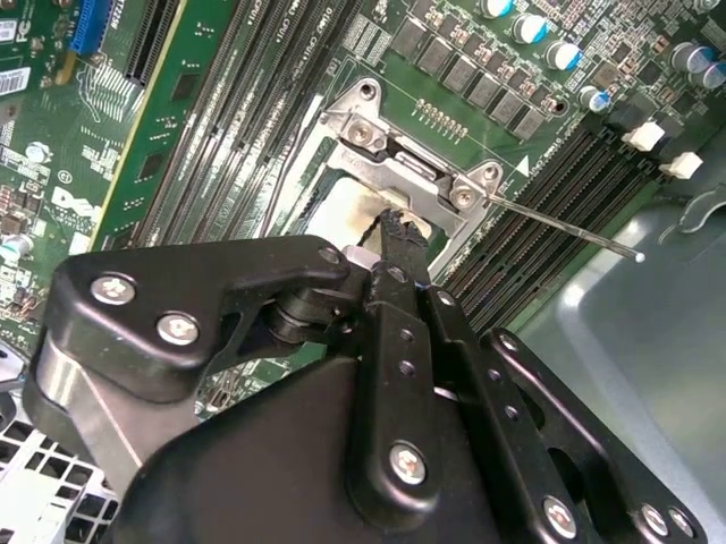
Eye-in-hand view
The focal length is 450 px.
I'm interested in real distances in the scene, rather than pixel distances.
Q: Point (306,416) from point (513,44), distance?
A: About 13.9 centimeters.
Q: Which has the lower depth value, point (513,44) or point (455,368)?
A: Point (455,368).
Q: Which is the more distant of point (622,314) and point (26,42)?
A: Point (622,314).
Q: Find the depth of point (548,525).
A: About 6.2 centimeters.
